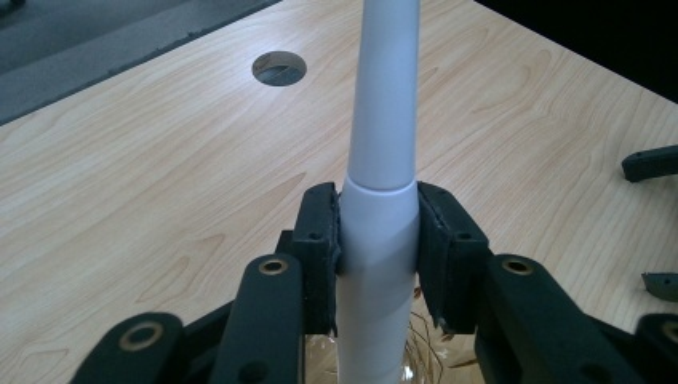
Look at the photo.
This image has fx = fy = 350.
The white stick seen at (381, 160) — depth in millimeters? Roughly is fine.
85
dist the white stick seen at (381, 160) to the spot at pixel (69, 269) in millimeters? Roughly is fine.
218
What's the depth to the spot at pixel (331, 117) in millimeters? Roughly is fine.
287
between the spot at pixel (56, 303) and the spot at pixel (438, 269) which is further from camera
spot at pixel (56, 303)
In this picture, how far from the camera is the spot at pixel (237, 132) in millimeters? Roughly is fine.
273
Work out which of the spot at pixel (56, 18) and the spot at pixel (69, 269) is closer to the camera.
spot at pixel (69, 269)
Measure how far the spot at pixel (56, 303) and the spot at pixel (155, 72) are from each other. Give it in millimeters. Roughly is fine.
198
